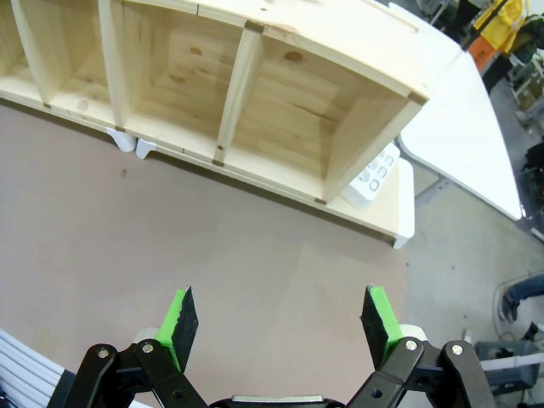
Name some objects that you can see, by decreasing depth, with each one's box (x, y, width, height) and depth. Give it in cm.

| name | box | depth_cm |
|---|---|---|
| white table | [389, 3, 133, 217] | 91.8 |
| wooden cubby shelf | [0, 0, 428, 235] | 57.7 |
| white power strip | [342, 143, 58, 64] | 53.8 |

